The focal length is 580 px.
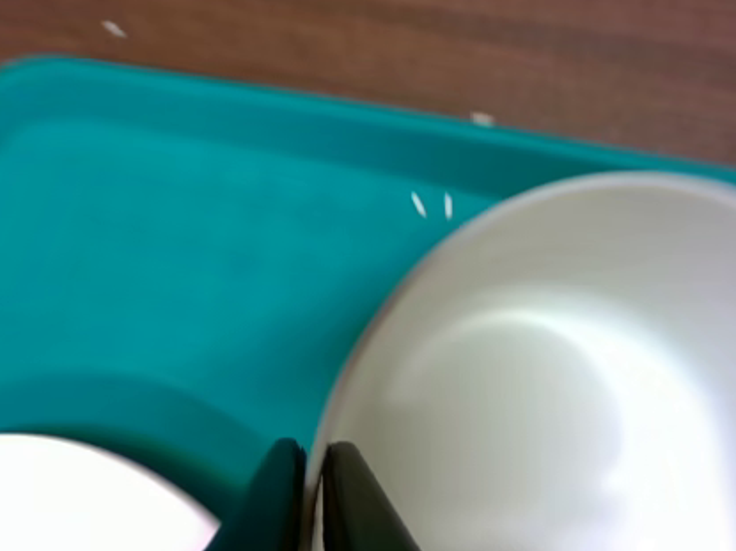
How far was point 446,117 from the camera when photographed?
0.563ft

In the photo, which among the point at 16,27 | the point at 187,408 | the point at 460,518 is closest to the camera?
the point at 460,518

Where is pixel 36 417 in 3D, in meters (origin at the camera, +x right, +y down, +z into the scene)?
(-0.099, 0.043, 0.163)

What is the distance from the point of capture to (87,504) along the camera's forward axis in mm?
139

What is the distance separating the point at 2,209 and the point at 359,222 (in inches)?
4.64

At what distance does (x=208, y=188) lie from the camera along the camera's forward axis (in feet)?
0.566

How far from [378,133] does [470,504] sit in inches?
3.86

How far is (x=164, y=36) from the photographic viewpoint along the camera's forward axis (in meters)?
0.187

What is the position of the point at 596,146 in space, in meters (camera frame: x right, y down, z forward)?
(0.059, -0.034, 0.156)

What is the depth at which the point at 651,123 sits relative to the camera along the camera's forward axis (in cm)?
16.6

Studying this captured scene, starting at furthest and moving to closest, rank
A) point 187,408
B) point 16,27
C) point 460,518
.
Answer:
point 16,27
point 187,408
point 460,518

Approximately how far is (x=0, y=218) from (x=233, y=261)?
8.2cm

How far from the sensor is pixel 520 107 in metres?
0.170

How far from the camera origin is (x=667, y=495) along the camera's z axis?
13.5 centimetres

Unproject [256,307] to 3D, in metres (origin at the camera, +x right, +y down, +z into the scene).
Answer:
(-0.032, 0.009, 0.164)

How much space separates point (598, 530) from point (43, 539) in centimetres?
13.7

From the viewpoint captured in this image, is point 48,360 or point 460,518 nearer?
point 460,518

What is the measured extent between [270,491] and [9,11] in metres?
0.211

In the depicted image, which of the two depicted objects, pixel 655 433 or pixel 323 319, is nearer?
pixel 655 433

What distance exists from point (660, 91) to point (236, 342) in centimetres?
13.9

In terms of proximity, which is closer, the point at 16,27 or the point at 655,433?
the point at 655,433

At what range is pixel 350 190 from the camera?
0.168 metres

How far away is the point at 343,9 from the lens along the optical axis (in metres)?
0.182
